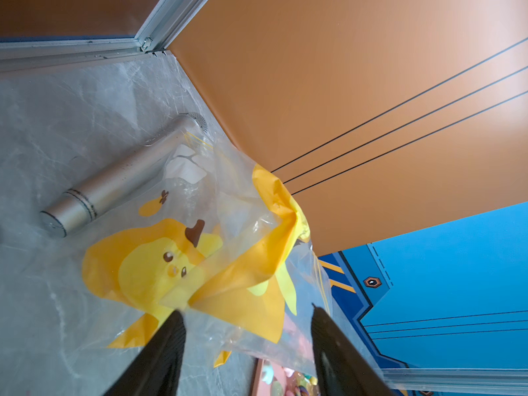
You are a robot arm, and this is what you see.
Input: What side-to-side motion aligns the claw with the silver metal cylinder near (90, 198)?
Output: 133 mm to the left
Input: How far is the silver metal cylinder from where the picture was taken?
Output: 186 mm
